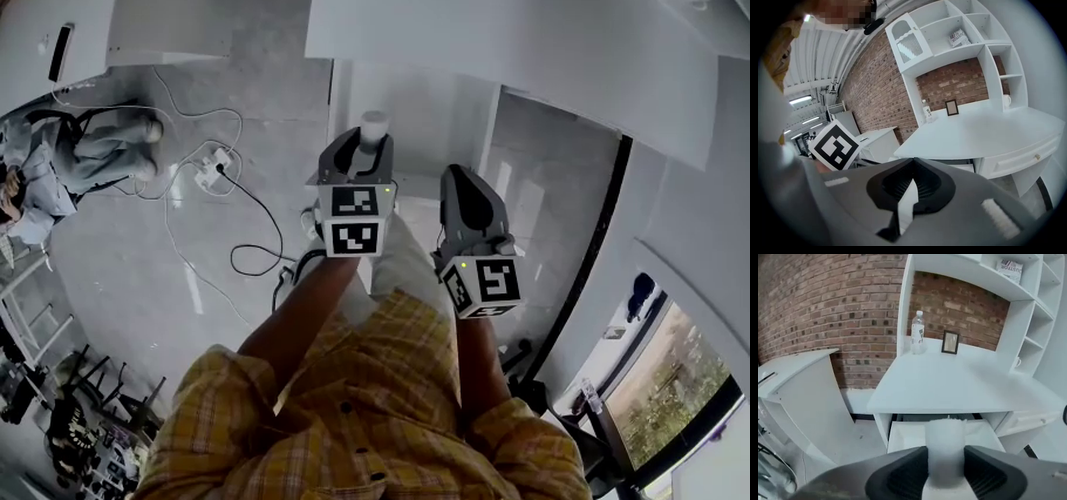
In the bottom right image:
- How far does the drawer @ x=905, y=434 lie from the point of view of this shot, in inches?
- Estimated at 13.0 in.
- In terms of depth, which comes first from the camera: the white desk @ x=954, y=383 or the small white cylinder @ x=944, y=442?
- Going with the small white cylinder.
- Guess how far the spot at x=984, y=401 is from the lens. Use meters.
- It's about 0.236 m away.
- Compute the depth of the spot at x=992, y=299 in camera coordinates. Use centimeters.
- Depth: 55.8 cm.
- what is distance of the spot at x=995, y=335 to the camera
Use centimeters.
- Approximately 68.2 cm.
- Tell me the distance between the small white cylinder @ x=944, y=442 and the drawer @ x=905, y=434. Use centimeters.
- Best guess: 28.5 cm.
